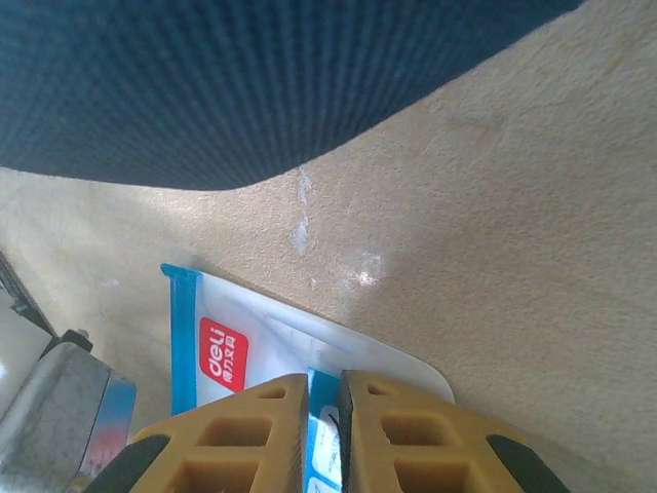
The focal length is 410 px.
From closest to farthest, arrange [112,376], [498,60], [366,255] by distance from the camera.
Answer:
[498,60], [366,255], [112,376]

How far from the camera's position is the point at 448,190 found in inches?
2.69

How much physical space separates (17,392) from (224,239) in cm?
5.6

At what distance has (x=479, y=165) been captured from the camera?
0.06m

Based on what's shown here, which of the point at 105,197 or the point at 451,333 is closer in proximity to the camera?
the point at 451,333

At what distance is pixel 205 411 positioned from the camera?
0.07 m

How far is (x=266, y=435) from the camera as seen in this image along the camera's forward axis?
71 mm

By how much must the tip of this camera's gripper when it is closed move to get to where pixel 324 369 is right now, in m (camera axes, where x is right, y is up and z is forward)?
(-0.001, 0.004, 0.002)

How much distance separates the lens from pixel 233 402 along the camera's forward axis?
0.247ft

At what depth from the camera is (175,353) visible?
0.398ft

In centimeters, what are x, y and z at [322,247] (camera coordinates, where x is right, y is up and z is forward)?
(-0.1, -0.1, 8.7)

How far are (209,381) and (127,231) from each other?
0.183 feet

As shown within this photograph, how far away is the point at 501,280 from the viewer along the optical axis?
0.07m

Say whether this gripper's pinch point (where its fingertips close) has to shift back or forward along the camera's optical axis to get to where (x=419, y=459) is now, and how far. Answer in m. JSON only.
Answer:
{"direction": "back", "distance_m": 0.035}

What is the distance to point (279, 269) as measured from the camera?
0.316 feet

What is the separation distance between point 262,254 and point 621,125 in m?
0.07

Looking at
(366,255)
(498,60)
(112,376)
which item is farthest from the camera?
(112,376)

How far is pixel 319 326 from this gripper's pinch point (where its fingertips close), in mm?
15

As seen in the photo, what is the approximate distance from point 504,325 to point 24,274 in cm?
22.8

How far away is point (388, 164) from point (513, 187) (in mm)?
22

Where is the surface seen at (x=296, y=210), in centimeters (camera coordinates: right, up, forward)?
(-0.7, 0.7, 8.9)

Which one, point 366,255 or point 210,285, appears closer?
point 366,255

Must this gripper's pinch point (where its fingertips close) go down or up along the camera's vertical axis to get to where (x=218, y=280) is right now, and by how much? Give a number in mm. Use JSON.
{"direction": "up", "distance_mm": 24}

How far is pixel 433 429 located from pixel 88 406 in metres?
0.08

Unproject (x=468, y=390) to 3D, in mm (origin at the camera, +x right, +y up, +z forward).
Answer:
(27, -28, 76)

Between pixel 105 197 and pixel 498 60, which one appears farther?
pixel 105 197

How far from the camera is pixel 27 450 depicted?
83mm
